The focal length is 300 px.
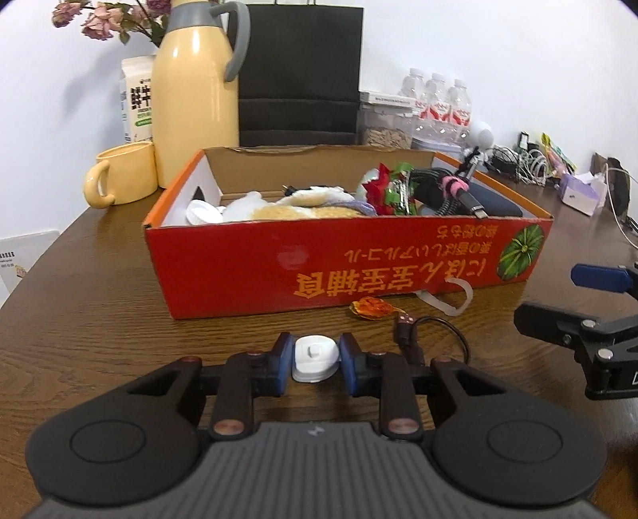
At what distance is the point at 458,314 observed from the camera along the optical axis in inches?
8.20

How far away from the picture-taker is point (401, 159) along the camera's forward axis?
1.283 ft

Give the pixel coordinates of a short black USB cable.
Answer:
(411, 339)

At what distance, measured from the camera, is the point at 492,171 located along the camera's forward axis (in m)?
0.686

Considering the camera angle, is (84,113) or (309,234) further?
(84,113)

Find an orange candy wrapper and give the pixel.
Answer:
(371,308)

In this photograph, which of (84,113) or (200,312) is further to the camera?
(84,113)

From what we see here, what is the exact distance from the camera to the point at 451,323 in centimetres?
20.1

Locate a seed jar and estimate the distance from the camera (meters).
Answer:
[385,128], 0.536 meters

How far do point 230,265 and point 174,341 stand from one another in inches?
2.57

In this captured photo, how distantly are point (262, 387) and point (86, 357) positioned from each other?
0.502ft

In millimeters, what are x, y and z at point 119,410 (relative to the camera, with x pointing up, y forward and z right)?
(-36, 56, -49)

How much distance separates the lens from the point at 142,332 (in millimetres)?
178

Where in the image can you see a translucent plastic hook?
(453,311)

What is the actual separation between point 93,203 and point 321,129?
0.418m

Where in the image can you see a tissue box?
[580, 192]

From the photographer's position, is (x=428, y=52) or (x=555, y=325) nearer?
(x=555, y=325)

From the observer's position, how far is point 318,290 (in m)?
0.196

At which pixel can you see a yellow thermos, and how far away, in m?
(191, 92), 0.335 m

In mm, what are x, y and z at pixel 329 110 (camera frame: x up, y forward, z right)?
(295, 510, 23)

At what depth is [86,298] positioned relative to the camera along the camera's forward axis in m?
0.199

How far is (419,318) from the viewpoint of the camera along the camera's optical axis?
0.661 feet

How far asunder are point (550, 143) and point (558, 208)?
0.391m
